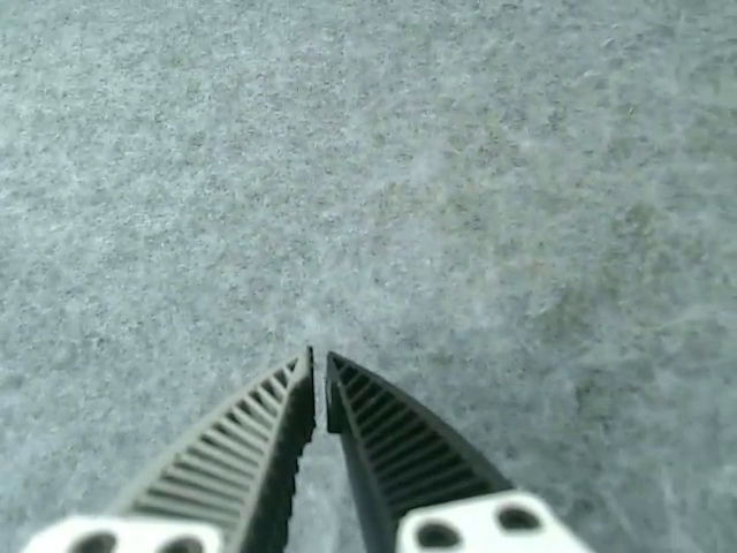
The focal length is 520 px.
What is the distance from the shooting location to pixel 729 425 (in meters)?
0.163

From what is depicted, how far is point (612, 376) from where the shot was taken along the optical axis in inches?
6.76

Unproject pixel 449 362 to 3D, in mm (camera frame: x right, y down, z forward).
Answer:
(28, 29, 179)

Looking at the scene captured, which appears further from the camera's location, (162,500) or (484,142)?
(484,142)

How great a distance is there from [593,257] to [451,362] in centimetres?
6.4

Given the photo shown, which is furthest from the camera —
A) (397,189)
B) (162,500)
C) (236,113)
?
(236,113)

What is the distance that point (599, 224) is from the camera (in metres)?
0.191

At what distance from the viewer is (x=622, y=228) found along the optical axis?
0.189 meters

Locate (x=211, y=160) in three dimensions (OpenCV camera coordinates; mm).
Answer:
(-66, -49, 219)

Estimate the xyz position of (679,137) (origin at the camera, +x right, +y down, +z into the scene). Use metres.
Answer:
(0.119, -0.054, 0.200)

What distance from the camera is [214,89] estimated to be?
0.761ft

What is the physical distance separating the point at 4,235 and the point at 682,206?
0.879 feet

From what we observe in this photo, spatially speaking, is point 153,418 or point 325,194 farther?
point 325,194

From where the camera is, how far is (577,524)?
0.157m

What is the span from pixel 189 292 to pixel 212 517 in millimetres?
136

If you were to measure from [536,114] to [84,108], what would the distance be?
198mm

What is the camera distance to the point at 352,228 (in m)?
0.201

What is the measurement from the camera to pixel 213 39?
24.2cm

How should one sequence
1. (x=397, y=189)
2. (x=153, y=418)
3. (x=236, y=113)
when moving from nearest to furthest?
(x=153, y=418)
(x=397, y=189)
(x=236, y=113)

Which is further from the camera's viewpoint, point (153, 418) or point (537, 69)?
point (537, 69)

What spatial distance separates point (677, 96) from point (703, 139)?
2.1 centimetres

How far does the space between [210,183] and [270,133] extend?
0.109 ft

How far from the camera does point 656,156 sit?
0.649 feet
